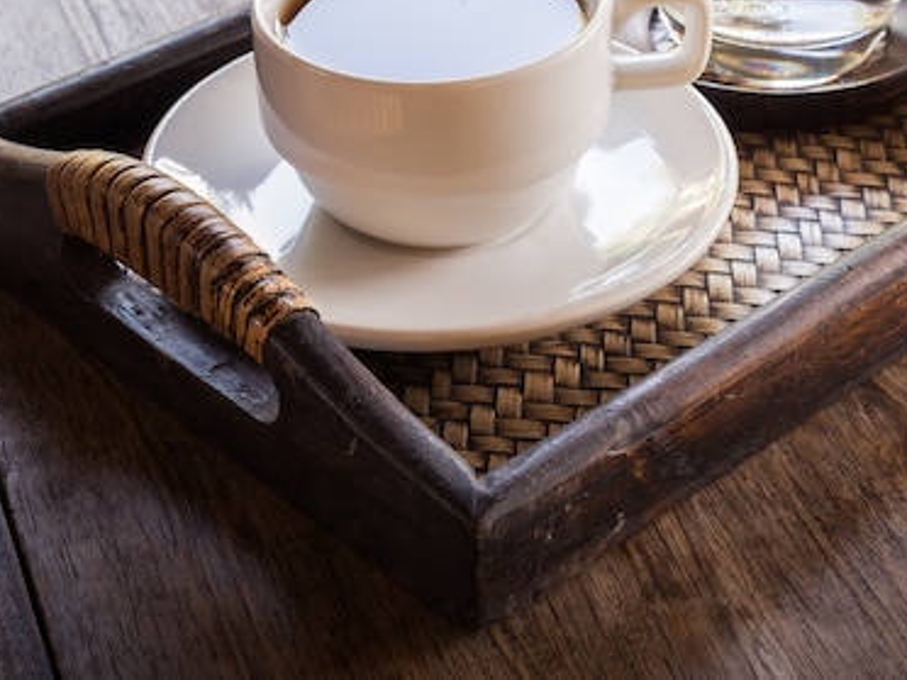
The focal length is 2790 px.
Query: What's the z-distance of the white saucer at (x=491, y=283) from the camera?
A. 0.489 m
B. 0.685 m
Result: B
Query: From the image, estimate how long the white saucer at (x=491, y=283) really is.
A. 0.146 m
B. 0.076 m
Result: A
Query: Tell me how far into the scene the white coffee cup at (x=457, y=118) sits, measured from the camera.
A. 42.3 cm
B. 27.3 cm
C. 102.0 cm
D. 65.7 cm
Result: D
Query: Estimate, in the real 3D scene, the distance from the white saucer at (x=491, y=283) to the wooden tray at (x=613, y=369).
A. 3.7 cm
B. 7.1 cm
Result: A
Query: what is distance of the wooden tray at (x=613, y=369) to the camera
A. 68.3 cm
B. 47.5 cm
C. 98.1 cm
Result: A
